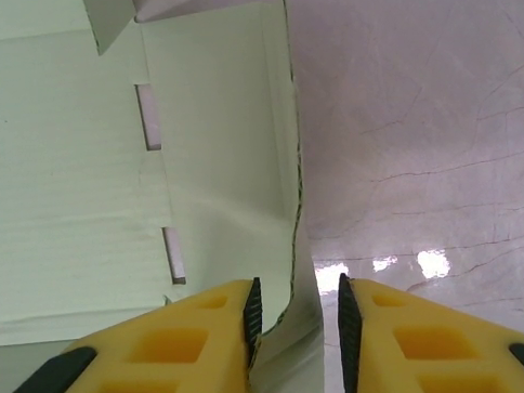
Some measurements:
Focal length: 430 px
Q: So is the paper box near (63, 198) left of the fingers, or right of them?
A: left
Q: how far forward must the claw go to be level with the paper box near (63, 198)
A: 1.7 inches
